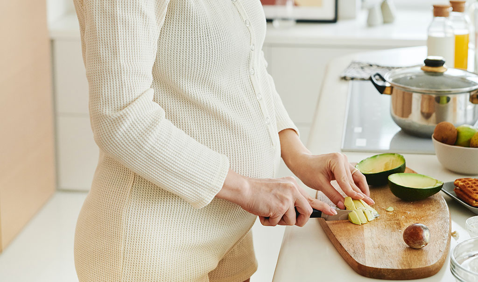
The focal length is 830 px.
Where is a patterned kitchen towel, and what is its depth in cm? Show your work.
Location: (364, 71)
Edges: (340, 74), (402, 66)
Size in pixels = sqrt((402 - 340)^2 + (74 - 66)^2) = 63 px
Actual size: about 20.3 cm
Depth = focal length * actual size / size in pixels = 830 * 20.3 / 63 = 267.4 cm
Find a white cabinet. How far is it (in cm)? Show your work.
Location: (72, 117)
Edges: (66, 38), (78, 188)
Size in pixels = sqrt((78 - 66)^2 + (188 - 38)^2) = 150 px
Actual size: about 66.8 cm
Depth = focal length * actual size / size in pixels = 830 * 66.8 / 150 = 369.6 cm
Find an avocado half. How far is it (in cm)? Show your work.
Location: (413, 186)
Edges: (389, 184), (441, 187)
Size in pixels = sqrt((441 - 389)^2 + (187 - 184)^2) = 52 px
Actual size: about 11.6 cm
Depth = focal length * actual size / size in pixels = 830 * 11.6 / 52 = 185.2 cm
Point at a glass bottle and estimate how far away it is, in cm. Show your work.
Location: (441, 35)
Edges: (439, 4), (445, 63)
Size in pixels = sqrt((445 - 439)^2 + (63 - 4)^2) = 59 px
Actual size: about 17.7 cm
Depth = focal length * actual size / size in pixels = 830 * 17.7 / 59 = 249.0 cm
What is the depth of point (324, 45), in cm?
347.9
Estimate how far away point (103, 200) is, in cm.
174.8
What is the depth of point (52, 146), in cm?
368.0
